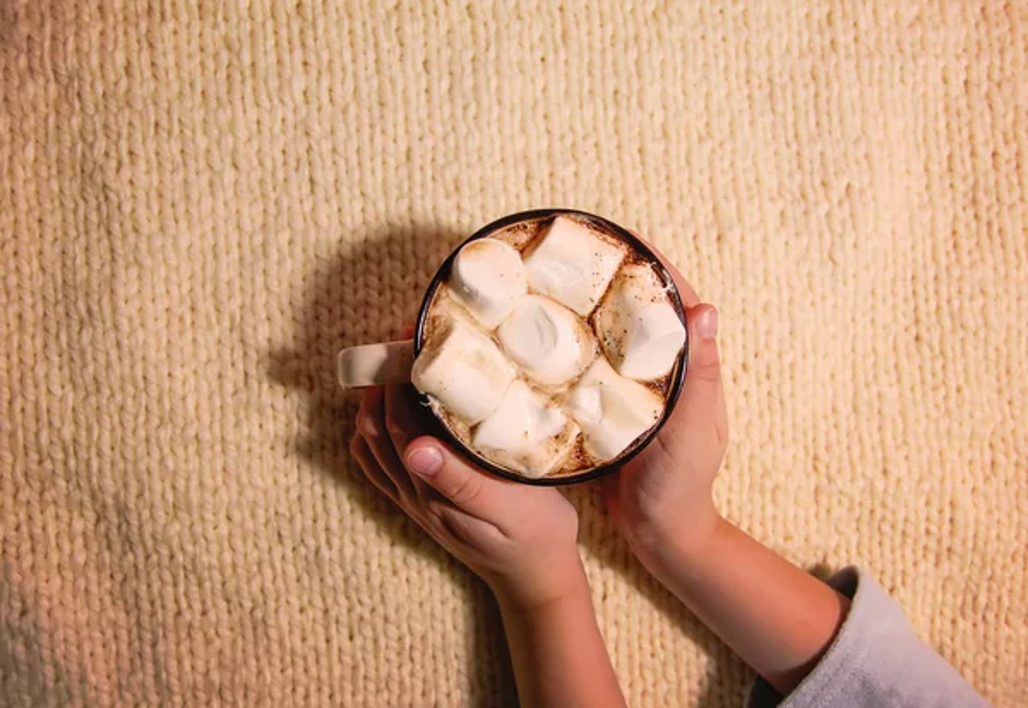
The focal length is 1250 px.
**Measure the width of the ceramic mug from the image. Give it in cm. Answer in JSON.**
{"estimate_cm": 8.7}

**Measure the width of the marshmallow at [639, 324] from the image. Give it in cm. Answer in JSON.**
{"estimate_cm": 2.7}

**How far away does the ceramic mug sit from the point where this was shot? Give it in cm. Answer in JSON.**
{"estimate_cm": 41.6}

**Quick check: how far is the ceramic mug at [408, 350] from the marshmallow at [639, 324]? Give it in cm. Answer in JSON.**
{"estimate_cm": 7.7}

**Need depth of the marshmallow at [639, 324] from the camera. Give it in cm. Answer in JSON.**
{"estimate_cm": 40.4}

